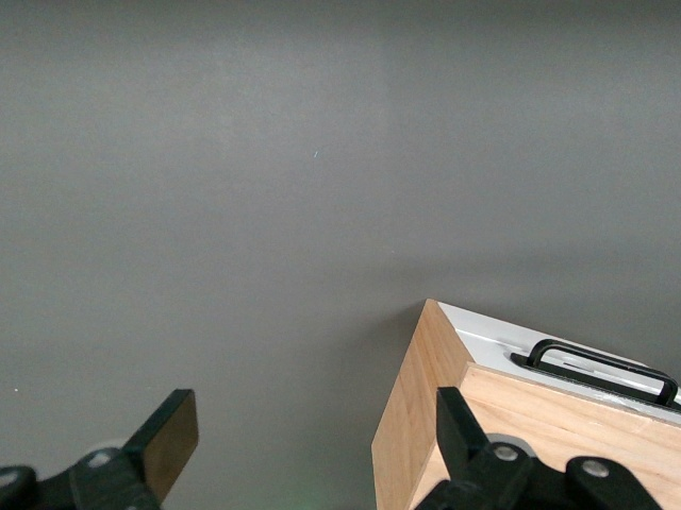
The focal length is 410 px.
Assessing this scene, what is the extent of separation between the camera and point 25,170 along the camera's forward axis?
1.831 ft

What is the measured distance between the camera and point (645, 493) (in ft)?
0.30

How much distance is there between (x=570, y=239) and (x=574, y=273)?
0.05 m

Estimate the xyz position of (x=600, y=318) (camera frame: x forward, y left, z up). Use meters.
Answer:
(0.600, -0.377, -0.086)

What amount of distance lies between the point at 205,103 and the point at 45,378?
1.602ft

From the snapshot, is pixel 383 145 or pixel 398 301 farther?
pixel 398 301

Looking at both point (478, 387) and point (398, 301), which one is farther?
point (398, 301)

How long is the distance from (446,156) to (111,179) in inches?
17.95

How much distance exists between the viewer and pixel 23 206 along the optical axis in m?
0.57

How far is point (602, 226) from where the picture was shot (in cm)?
56.9

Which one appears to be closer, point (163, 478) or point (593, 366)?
point (163, 478)

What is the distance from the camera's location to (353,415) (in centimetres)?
64.0

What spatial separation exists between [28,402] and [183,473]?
26.6 cm

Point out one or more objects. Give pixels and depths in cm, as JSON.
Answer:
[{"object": "handle", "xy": [598, 356], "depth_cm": 44.2}]

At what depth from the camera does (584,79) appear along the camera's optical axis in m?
0.53

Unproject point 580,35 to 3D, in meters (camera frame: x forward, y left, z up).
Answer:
(0.515, -0.298, 0.283)

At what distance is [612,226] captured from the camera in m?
0.57

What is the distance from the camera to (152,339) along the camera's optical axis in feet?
2.02
